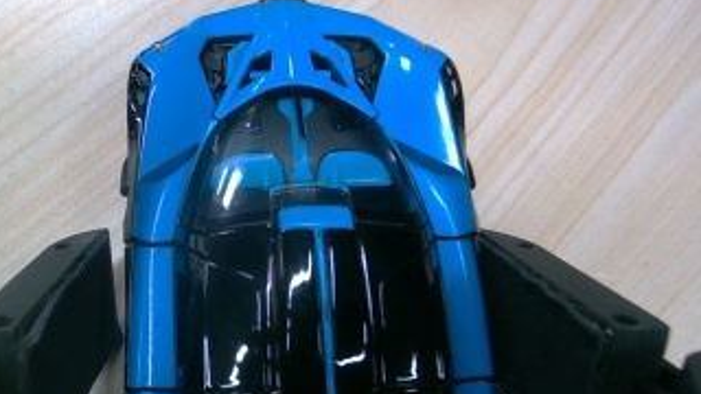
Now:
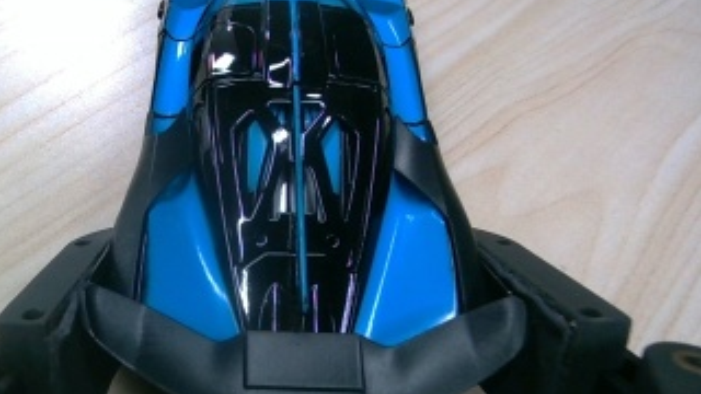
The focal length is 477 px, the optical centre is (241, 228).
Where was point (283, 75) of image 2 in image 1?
moved
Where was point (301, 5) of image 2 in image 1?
moved
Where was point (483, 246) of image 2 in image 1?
on the gripper
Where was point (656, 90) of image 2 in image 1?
out of view
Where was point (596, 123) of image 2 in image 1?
out of view
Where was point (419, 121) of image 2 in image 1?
on the gripper
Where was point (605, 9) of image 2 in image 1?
out of view
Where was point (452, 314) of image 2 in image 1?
out of view
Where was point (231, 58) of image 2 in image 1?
moved
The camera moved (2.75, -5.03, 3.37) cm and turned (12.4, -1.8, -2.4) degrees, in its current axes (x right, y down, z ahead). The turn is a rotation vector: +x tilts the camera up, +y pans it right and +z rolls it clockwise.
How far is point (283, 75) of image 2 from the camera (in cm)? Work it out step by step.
In image 1: it moved, so can't triangulate
Estimated depth: about 8.4 cm
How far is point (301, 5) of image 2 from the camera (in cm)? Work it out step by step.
In image 1: it moved, so can't triangulate
Estimated depth: about 9.1 cm
